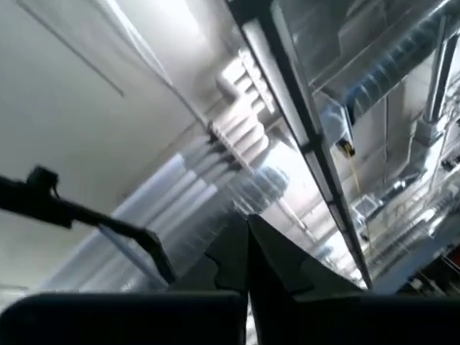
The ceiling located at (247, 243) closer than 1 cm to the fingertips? no
